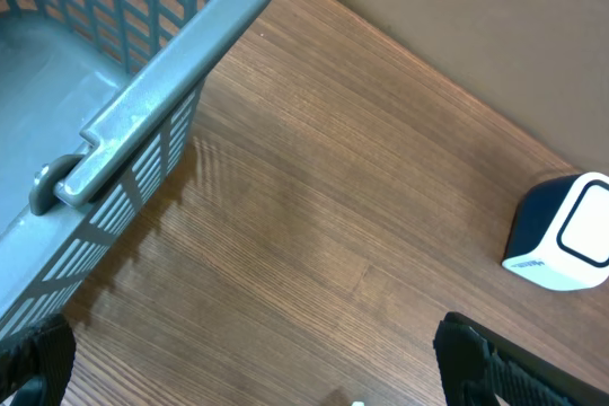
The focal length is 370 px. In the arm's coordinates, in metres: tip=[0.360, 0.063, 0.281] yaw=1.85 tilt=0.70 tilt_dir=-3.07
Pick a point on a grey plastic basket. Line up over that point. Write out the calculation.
Grey plastic basket: at (16, 68)
Where the gripper would land: (204, 300)
Gap right in the image: about -0.198 m
Gap up in the image: about 0.223 m
Image right, in the arm's axes = (cos(yaw), sin(yaw)) = (cos(1.85), sin(1.85)) = (-0.276, 0.961)
Image up, in the arm's axes = (-sin(yaw), cos(yaw)) = (-0.961, -0.276)
Move = gap right * image right + gap up * image up = -0.198 * (-0.276, 0.961) + 0.223 * (-0.961, -0.276) = (-0.160, -0.252) m
New position = tip + move = (0.360, 0.063) + (-0.160, -0.252) = (0.200, -0.189) m
Length of the move = sqrt((-0.160)^2 + (-0.252)^2) = 0.299 m
Lined up before moving (within 0.02 m)? 0.299 >= 0.02, so no
